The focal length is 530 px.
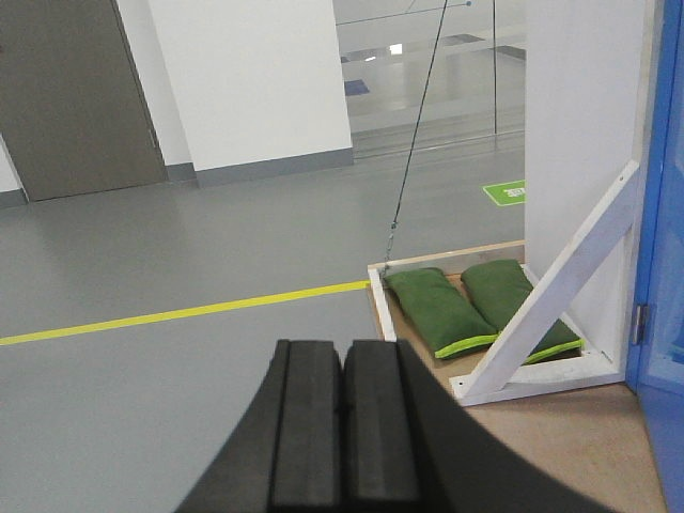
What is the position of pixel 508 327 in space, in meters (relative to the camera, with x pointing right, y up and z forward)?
(0.387, -0.207, 1.230)

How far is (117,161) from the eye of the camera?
11.214ft

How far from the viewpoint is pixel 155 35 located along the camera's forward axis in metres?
3.134

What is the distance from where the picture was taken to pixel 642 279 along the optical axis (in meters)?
1.142

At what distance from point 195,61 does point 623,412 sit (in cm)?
266.4

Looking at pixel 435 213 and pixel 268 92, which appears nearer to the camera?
pixel 435 213

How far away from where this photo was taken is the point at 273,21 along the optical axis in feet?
9.528

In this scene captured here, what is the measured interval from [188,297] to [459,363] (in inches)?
43.18

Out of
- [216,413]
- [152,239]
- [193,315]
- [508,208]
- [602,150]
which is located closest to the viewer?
[602,150]

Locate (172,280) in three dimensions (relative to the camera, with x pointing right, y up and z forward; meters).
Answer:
(-0.696, -0.175, 2.197)

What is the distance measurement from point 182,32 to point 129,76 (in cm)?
52.4

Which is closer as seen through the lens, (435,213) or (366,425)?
(366,425)

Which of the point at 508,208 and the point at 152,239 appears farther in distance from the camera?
the point at 152,239

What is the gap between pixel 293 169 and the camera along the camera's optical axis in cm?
322.7

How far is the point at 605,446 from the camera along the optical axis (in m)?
1.139

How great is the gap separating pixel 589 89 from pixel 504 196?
1278mm

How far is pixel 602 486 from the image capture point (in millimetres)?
1056

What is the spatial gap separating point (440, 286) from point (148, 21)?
2483mm

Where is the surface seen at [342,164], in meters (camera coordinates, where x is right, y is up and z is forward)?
(0.010, 0.454, 3.225)

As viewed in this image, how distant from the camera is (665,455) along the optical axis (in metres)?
1.042

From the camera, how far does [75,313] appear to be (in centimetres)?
207.2

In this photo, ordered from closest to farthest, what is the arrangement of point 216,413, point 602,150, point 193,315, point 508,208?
point 602,150
point 216,413
point 193,315
point 508,208

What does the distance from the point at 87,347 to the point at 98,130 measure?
193.6cm
